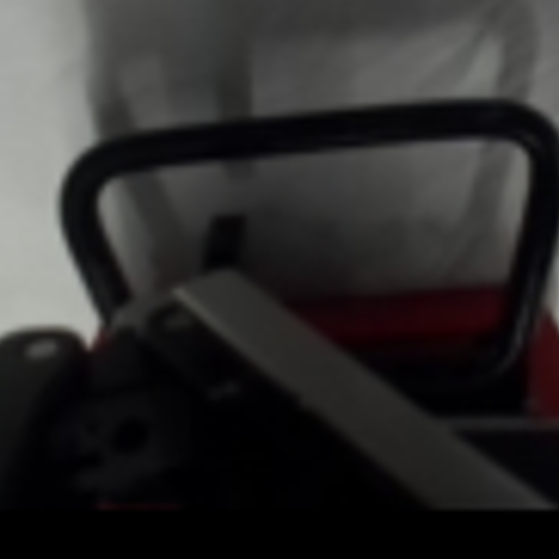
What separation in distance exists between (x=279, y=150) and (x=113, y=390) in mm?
57

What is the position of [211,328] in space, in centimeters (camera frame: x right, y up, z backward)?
(-0.9, -0.6, -10.4)

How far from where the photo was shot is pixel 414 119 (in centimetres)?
13.8

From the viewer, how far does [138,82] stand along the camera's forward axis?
0.163m

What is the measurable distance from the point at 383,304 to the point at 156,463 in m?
0.094

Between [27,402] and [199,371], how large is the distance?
0.022 metres

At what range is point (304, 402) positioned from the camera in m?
0.088

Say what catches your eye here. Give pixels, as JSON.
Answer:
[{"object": "wire handle", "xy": [316, 132]}]

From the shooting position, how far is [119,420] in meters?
0.109

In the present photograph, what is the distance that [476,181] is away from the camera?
179mm

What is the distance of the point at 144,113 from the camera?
16.8 cm

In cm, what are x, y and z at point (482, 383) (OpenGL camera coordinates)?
(4.0, -2.0, -15.1)

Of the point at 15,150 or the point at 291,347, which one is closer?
the point at 291,347

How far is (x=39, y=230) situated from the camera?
18.6 centimetres

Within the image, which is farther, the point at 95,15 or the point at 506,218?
the point at 506,218

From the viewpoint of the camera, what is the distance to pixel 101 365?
0.366ft

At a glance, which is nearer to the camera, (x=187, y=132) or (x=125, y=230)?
(x=187, y=132)

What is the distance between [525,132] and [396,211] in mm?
52
